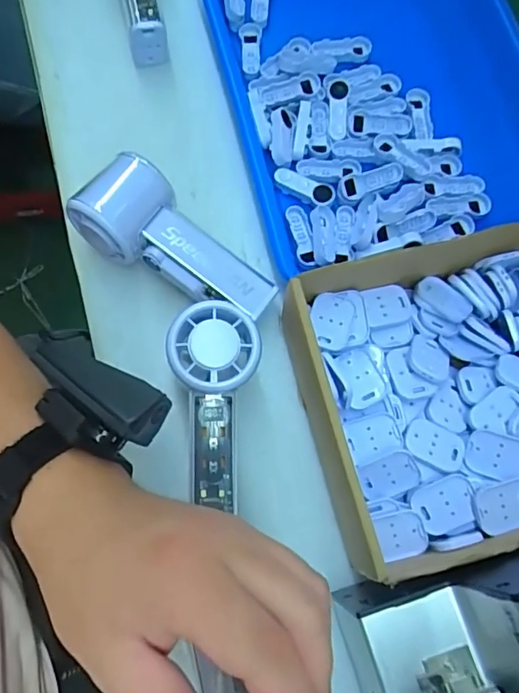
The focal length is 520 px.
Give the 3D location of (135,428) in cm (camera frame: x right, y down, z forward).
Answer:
(-5.9, 3.9, 24.3)

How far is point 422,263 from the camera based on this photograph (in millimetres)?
360

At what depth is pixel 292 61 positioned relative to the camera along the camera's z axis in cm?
43.7

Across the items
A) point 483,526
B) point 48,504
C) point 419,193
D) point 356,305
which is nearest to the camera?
point 48,504

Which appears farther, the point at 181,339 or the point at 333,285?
the point at 333,285

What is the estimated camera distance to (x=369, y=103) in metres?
0.437

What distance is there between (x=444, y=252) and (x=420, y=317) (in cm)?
4.7

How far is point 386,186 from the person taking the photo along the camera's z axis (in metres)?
0.408

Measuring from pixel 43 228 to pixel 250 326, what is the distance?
98.7 cm

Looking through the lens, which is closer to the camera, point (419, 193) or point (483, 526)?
point (483, 526)

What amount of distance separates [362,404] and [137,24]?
340mm

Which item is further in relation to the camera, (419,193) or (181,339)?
(419,193)

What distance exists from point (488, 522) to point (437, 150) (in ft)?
0.925

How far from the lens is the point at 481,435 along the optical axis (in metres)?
0.341

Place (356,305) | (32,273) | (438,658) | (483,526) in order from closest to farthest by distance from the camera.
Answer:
1. (438,658)
2. (483,526)
3. (356,305)
4. (32,273)

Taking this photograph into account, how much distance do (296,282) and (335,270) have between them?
30 millimetres

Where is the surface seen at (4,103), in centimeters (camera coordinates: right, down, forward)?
(-35.9, -34.0, 73.5)

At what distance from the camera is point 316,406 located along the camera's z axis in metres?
0.365

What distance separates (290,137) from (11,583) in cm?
37.4

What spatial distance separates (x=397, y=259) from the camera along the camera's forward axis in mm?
343

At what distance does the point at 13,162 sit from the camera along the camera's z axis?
3.466 feet

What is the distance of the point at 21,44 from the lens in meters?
0.724

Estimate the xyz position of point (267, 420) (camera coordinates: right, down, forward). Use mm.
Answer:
(6, 55, 378)
